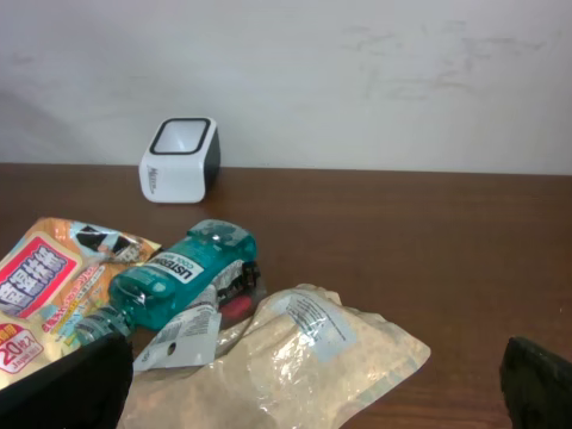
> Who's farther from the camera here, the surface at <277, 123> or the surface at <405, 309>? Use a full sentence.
Comparing how far the surface at <277, 123> and the surface at <405, 309> are from the camera, the farther is the surface at <277, 123>.
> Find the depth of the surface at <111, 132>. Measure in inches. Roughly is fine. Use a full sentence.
Looking through the camera, the surface at <111, 132> is about 26 inches away.
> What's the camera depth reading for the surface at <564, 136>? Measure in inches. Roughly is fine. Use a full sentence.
In camera coordinates, the surface at <564, 136> has a depth of 21 inches.
